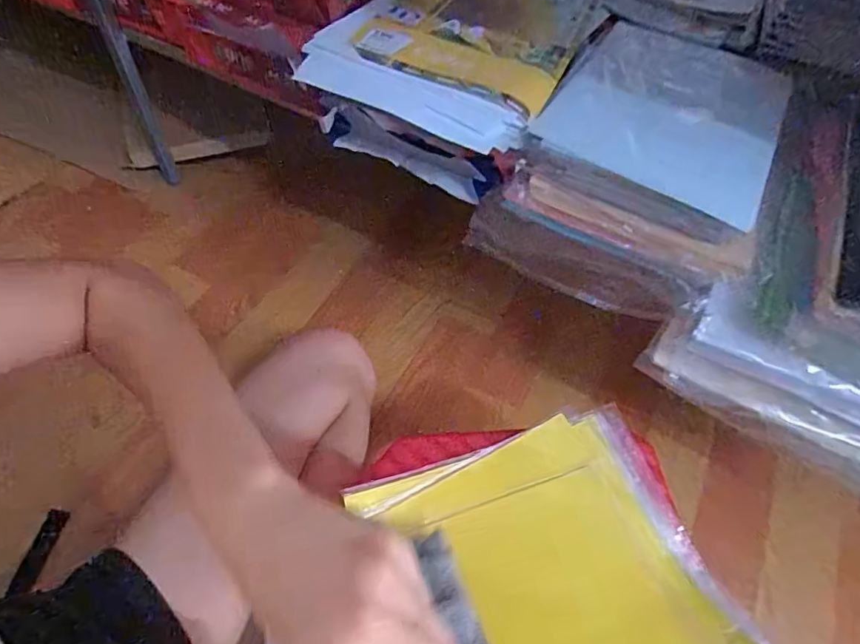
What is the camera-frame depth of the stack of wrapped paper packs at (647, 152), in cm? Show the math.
Edge pixels: (676, 37), (587, 304)
Actual size parallel to the image plane ≈ 30.4 cm
Size in the image = √((676 − 587)² + (304 − 37)²) = 281 px
Focal length ≈ 520 px
Distance from the camera = focal length × actual size ÷ size in the image = 520 × 30.4 ÷ 281 = 56.3 cm
